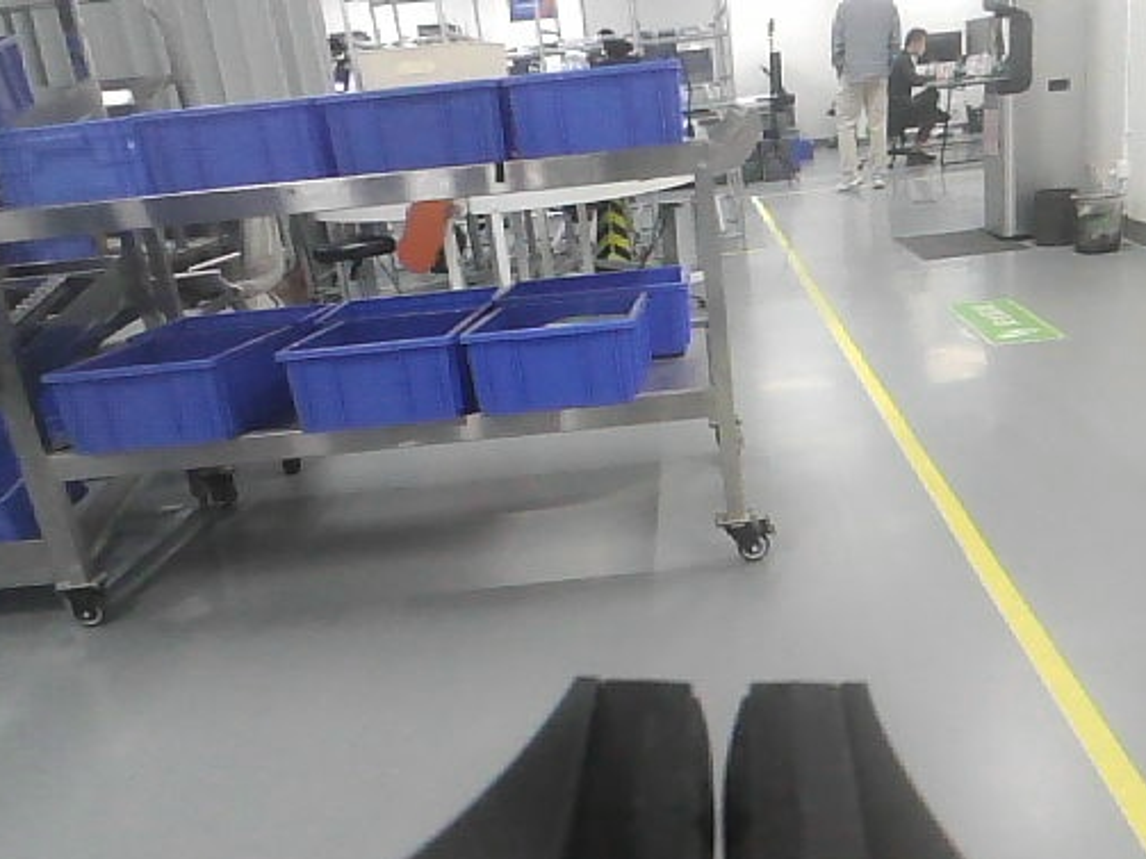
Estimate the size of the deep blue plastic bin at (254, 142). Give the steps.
Actual size ≈ 36.6 cm
Opposite edges: (144, 155), (327, 135)
Apparent size = √((327 - 144)² + (155 - 135)²) = 184 px
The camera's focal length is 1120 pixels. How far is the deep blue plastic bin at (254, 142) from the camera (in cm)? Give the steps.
Distance = focal length · actual size / apparent size = 1120 · 36.6 / 184 = 222.8 cm
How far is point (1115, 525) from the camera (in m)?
2.439
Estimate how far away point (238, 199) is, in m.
2.229
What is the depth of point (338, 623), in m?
2.389
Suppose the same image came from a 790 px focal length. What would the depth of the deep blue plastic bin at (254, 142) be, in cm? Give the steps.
Distance = focal length · actual size / apparent size = 790 · 36.6 / 184 = 157.1 cm
